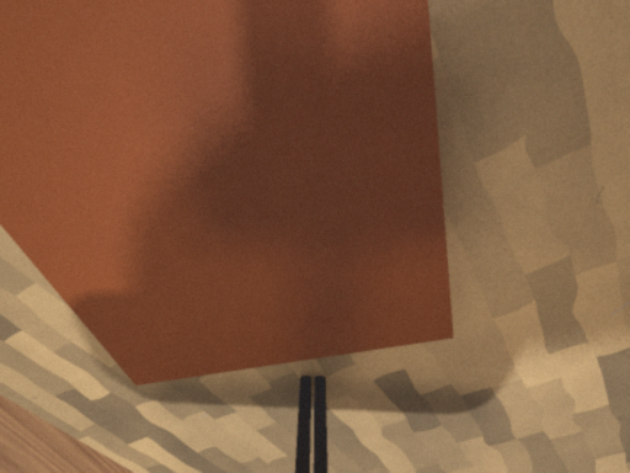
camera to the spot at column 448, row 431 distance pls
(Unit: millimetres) Somewhere near 128mm.
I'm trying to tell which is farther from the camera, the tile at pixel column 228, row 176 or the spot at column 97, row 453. The farther one is the spot at column 97, row 453.
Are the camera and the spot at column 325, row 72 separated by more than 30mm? Yes.
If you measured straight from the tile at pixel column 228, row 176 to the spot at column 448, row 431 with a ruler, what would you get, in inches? 5.0in
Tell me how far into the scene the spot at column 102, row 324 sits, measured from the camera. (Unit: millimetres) It's roughly 98mm from the lens.
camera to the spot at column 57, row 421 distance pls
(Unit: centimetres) Looks like 13.4cm.
